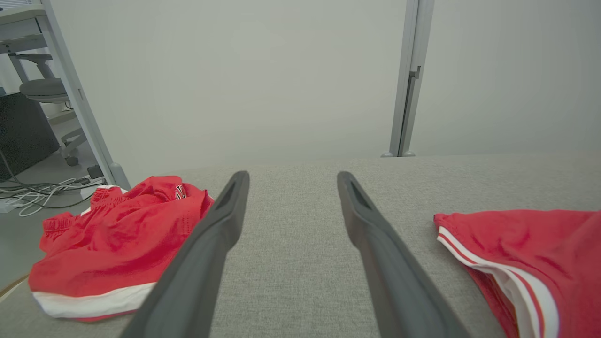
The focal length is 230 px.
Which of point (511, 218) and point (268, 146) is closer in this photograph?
point (511, 218)

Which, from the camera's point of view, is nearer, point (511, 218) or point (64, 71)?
point (511, 218)

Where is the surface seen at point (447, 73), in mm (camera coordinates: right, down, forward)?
(414, -252, 635)

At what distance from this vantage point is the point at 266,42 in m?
0.618

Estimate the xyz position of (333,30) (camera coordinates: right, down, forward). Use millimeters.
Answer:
(87, -350, 597)

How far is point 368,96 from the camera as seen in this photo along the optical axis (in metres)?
0.672

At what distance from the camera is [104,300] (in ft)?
0.651

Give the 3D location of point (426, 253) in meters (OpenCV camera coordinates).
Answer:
(0.129, 0.093, 0.233)

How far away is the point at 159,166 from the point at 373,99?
76.3 centimetres

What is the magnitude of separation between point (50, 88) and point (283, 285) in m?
1.811

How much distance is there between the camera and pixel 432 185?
34.5 centimetres

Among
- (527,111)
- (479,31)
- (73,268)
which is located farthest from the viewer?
(527,111)

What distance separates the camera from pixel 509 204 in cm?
28.8

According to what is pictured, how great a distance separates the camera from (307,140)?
74.4cm

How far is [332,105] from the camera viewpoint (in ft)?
2.254

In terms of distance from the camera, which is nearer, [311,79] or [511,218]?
[511,218]

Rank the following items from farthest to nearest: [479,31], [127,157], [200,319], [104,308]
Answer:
[127,157], [479,31], [104,308], [200,319]

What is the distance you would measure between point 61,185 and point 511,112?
6.421ft

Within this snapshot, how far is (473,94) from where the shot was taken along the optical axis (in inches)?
25.85

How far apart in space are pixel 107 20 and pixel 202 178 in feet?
1.893

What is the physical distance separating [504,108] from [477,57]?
7.31 inches

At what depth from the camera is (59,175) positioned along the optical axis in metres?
1.256

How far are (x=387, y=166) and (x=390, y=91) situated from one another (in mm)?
342
